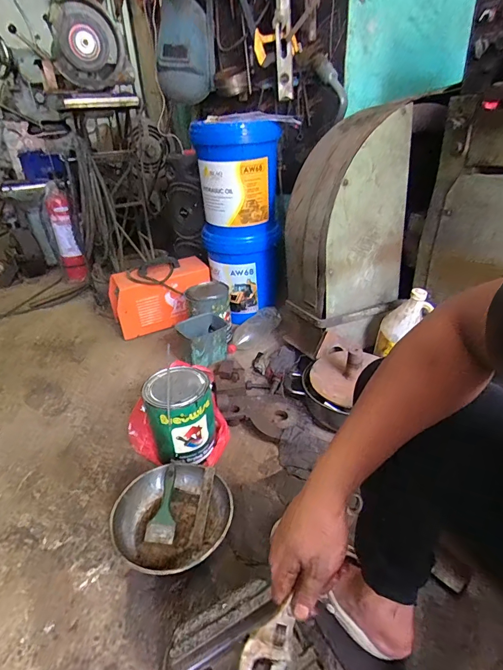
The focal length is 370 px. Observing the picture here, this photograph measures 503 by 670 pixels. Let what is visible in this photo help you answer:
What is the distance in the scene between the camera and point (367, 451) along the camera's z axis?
0.365m

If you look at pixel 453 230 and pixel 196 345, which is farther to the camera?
pixel 196 345

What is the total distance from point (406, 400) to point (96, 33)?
1.625 metres

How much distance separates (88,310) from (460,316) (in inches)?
71.43

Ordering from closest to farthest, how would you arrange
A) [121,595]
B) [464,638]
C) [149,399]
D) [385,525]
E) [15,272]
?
1. [385,525]
2. [464,638]
3. [121,595]
4. [149,399]
5. [15,272]

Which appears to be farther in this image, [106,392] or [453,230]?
[106,392]

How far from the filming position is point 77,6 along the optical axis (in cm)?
124.7

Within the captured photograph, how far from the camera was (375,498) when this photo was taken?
1.830 feet

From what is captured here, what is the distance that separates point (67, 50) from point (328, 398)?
144.9cm

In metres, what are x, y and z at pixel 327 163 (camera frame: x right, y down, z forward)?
(0.234, -0.528, 1.144)

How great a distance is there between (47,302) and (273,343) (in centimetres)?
129.8

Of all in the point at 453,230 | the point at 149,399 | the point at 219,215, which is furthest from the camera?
the point at 219,215

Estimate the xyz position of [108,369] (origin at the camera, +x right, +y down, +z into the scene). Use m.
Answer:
(-0.537, 0.130, 1.403)

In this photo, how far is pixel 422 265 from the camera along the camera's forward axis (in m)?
1.147

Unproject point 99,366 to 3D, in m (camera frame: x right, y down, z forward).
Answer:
(-0.579, 0.120, 1.419)

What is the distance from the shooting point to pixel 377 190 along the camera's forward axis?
1.102m

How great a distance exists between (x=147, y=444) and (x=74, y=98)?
129.6cm

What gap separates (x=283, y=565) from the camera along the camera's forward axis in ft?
1.145

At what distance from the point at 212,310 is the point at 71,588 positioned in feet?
2.961

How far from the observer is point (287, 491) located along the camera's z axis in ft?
2.928

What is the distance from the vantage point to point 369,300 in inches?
47.72

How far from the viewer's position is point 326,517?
341 mm

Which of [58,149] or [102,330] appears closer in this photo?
[102,330]
